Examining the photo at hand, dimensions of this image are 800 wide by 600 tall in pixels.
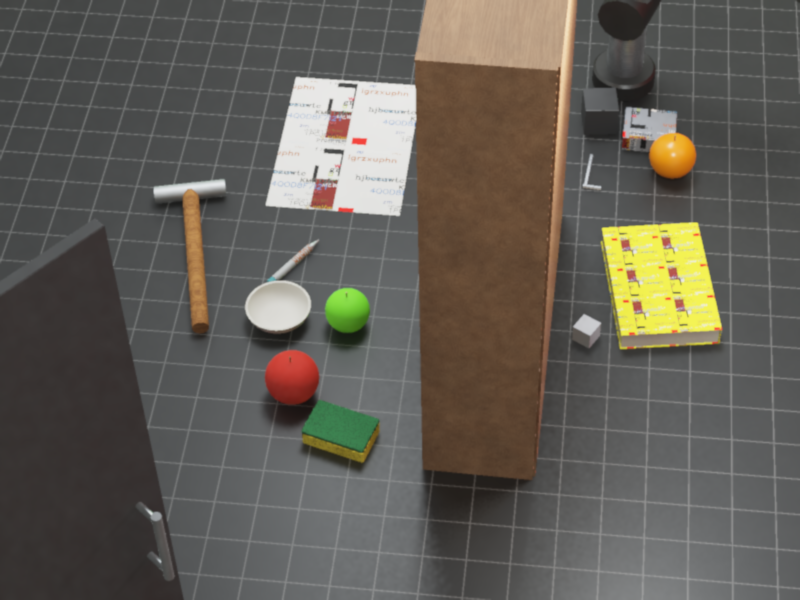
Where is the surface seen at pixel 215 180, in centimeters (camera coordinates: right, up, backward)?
(-28.8, 18.6, -279.2)

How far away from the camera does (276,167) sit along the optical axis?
2843 mm

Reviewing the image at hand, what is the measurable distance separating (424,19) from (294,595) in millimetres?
808

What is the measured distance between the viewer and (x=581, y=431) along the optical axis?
2490 mm

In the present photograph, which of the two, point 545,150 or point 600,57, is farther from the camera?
point 600,57

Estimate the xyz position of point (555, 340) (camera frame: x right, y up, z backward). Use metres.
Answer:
(0.226, -0.059, -2.598)

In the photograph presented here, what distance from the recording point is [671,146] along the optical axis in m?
2.764

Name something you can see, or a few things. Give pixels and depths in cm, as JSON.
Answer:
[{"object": "box", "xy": [646, 127], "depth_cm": 284.5}, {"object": "bowl", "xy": [278, 306], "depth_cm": 264.7}]

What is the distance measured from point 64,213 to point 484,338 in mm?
862

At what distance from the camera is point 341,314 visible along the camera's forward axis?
257.4 centimetres

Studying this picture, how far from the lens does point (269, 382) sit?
8.187ft

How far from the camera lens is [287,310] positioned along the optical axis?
264.1 cm

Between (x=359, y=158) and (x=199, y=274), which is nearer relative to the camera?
(x=199, y=274)

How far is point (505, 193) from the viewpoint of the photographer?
2026mm

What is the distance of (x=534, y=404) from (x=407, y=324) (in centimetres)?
36.6

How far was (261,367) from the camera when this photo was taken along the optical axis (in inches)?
101.45

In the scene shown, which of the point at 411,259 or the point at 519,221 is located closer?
the point at 519,221

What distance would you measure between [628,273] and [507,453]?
0.393 m
